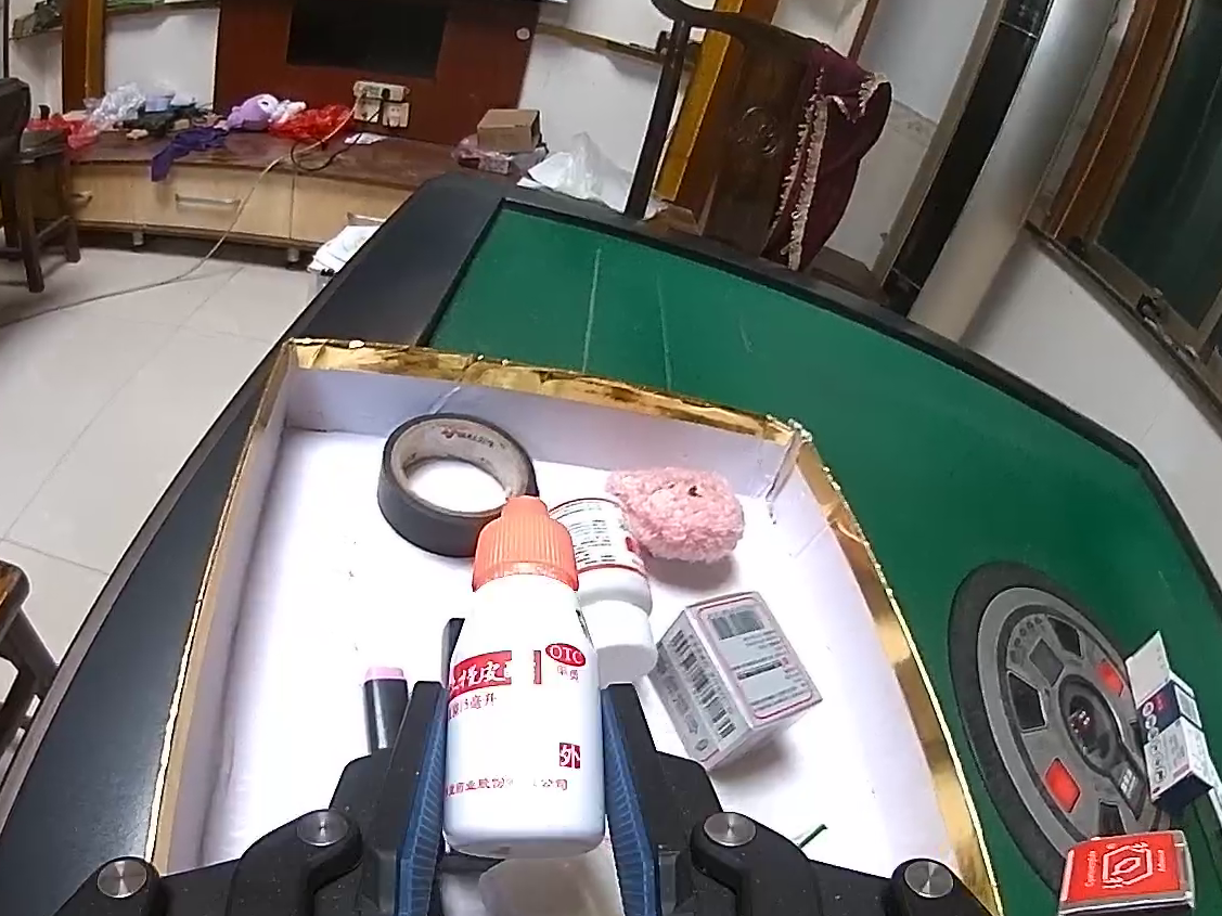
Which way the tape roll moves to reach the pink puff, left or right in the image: right.
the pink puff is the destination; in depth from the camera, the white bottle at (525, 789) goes farther
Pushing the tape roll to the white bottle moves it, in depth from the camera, closer
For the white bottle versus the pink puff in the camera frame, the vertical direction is down.
